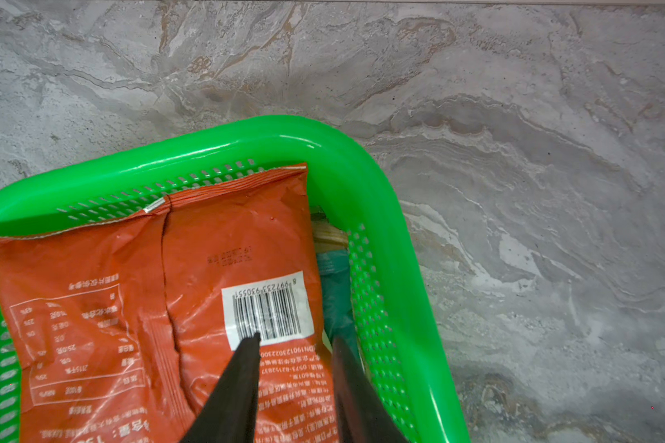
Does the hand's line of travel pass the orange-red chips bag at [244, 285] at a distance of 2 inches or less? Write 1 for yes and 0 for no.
1
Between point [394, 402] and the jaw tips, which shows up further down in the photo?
point [394, 402]
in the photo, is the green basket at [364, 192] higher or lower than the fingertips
higher
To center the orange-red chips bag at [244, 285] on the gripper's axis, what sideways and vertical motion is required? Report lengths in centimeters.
3.0 to the left, then 2.3 down
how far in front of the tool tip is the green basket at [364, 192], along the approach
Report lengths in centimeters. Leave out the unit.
7.2
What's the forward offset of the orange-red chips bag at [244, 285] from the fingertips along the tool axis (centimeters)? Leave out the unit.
5.4
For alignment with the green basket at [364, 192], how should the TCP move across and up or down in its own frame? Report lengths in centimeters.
3.6 to the right, then 2.2 up
